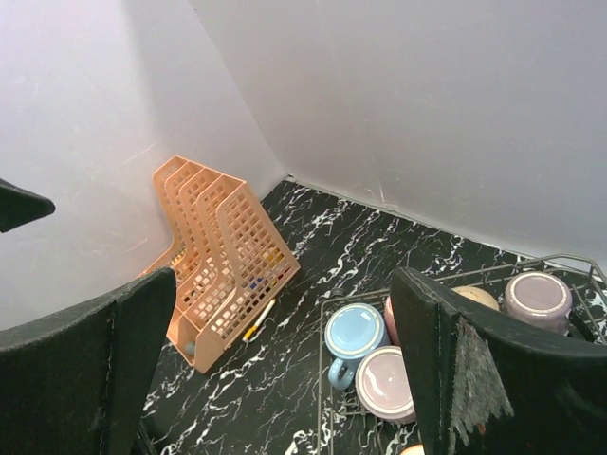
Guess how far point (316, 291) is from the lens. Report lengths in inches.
32.4 inches.
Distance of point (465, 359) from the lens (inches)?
3.4 inches.
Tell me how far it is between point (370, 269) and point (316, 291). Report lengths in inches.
5.0 inches.
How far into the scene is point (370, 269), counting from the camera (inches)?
31.7 inches.
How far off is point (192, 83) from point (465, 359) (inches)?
39.1 inches.
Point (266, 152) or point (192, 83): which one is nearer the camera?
Point (192, 83).
